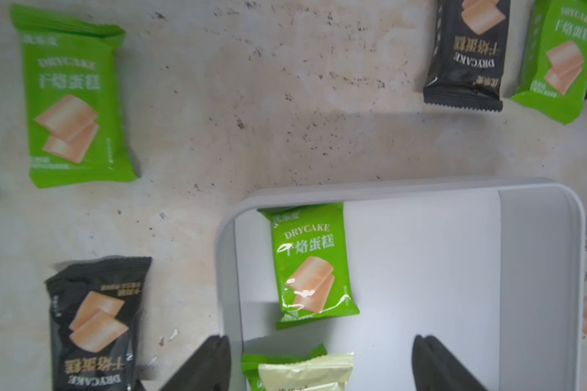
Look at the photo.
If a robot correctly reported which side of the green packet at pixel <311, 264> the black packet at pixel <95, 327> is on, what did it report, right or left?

left

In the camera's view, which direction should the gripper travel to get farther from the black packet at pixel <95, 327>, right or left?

right

